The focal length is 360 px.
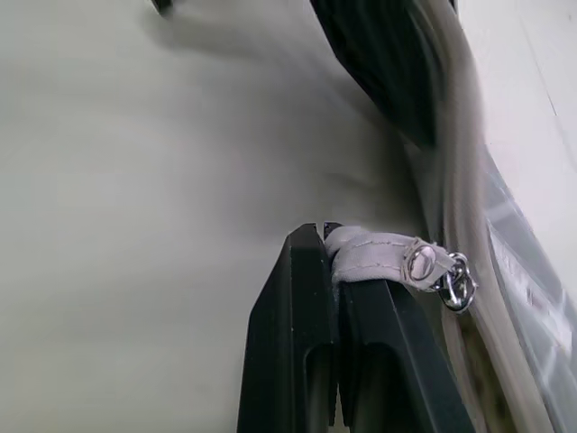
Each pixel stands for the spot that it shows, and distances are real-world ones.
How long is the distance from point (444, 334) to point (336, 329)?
4.0 cm

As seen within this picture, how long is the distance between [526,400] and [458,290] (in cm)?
2.4

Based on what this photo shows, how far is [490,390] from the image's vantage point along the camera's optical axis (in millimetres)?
76

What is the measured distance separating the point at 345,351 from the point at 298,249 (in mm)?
22

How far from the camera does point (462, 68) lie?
0.279ft

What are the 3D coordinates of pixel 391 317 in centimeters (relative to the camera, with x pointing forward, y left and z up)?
(6.2, -1.8, -1.7)

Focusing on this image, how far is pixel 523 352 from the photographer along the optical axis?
0.074 metres

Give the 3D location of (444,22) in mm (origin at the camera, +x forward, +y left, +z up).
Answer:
(85, -38, 47)

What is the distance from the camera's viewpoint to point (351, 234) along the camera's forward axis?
73 mm

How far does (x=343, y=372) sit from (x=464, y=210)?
4.4 centimetres

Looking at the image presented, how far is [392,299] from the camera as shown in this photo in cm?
6.4

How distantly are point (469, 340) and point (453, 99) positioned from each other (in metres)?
0.056

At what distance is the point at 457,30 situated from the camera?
85mm

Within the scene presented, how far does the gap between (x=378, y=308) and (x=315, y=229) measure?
2.6cm

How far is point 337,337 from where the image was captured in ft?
0.198

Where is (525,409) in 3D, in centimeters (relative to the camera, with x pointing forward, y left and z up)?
(7.1, -4.8, -3.8)

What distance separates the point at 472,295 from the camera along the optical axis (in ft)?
0.248

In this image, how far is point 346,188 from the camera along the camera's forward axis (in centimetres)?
12.4
